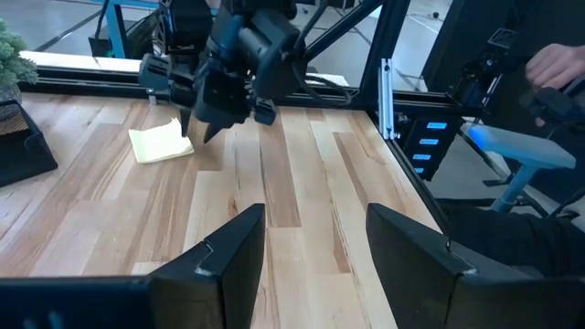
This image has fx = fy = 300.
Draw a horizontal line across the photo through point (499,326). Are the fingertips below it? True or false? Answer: False.
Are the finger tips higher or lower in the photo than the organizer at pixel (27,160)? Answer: The finger tips are lower in the photo.
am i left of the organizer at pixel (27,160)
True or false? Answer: false
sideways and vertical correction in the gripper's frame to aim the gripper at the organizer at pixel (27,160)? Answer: It's 14.0 in to the left and 2.6 in down in the gripper's frame.
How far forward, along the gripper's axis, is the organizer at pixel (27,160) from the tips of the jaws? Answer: Roughly 10.3 in ahead of the tips.
